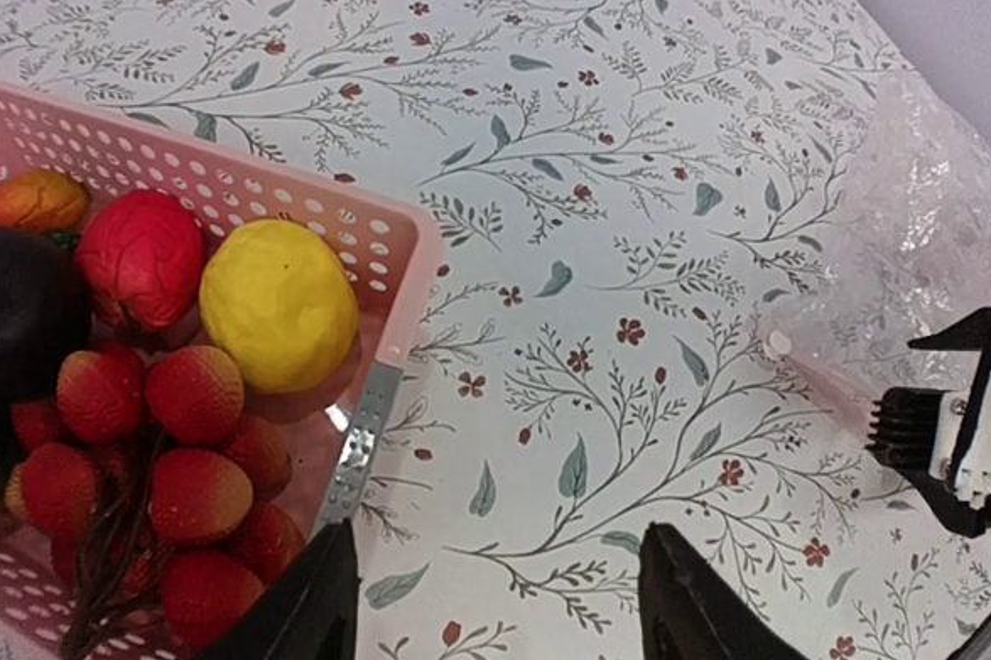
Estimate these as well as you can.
[request] Give the sideways, vertical and forward/back distances from the fingertips to the pink basket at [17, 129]. [millimetres]
[reply] left by 273 / up by 51 / forward by 187
[request] Give the sideways, vertical and forward/back distances from the fingertips to the dark green fruit at [24, 289]. [millimetres]
[reply] left by 176 / up by 7 / forward by 80
